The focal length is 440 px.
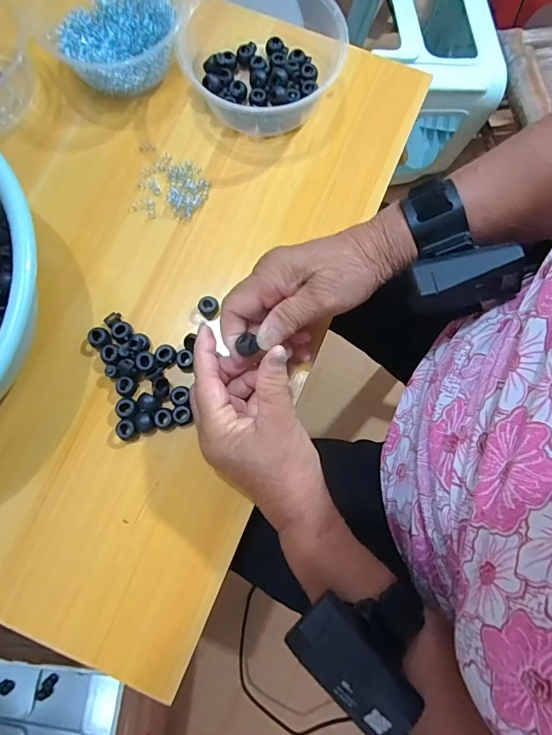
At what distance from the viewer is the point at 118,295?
38.7 cm

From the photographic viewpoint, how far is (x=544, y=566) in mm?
175

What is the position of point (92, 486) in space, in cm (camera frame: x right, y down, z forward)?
(-14.9, 9.7, 35.7)

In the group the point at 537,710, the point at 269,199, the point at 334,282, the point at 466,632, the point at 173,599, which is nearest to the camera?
the point at 537,710

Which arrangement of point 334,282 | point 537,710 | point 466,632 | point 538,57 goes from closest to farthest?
point 537,710 < point 466,632 < point 334,282 < point 538,57

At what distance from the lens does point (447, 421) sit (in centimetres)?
28.3

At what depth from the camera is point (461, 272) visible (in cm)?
27.7

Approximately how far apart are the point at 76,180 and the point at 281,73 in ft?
0.708

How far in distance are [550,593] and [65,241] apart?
42.5 cm

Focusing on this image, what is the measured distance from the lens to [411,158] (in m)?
0.959

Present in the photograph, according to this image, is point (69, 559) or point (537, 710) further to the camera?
point (69, 559)

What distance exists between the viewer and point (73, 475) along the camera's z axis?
36.2cm

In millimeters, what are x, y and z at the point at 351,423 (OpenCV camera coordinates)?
(149, 112, 868)

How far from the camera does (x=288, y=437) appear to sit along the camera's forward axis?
11.57 inches

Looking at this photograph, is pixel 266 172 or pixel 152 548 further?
pixel 266 172

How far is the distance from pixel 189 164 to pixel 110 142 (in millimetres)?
81

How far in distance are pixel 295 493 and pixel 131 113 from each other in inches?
15.04

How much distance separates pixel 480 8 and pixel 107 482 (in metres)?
0.931

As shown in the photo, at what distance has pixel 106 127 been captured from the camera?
1.367 ft

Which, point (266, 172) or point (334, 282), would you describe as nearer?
point (334, 282)

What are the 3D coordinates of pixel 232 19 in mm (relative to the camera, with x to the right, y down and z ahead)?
(-42, -340, 427)

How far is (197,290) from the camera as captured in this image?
390 mm

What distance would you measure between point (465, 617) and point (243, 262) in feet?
0.996
